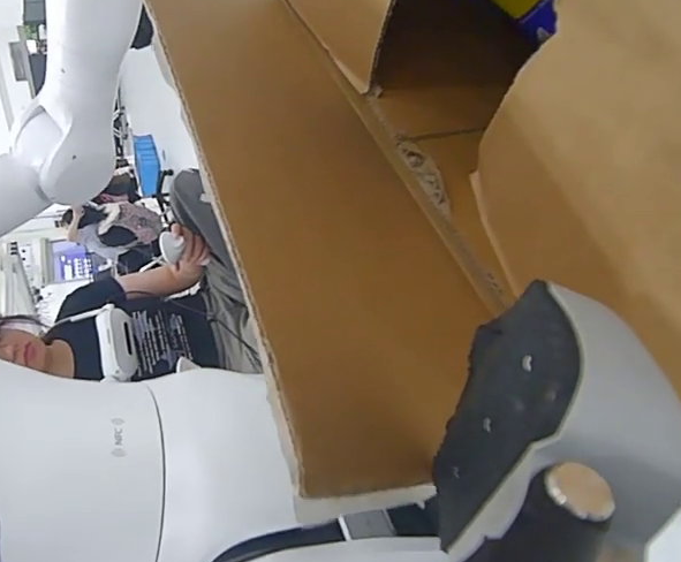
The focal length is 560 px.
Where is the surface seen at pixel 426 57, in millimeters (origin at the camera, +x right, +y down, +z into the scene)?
(43, -116, 298)

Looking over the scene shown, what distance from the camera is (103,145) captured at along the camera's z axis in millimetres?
596

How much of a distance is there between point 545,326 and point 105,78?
57.3 centimetres

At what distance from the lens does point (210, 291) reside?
1226mm

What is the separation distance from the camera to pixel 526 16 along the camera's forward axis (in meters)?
0.291

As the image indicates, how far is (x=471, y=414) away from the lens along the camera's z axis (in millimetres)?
99

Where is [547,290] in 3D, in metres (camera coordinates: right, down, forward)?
(0.032, 0.002, 0.098)

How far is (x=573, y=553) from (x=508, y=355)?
3.2cm

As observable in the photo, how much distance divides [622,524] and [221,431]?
0.457 meters

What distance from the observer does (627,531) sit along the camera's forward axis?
84 millimetres

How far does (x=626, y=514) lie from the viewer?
84 mm

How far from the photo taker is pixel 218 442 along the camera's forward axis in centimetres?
49.3

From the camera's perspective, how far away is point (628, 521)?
84 millimetres

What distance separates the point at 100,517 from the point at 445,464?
41.4 cm

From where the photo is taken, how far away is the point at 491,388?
96 mm

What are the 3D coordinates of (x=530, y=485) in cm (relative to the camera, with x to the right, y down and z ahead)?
(2.4, 2.7, 7.9)
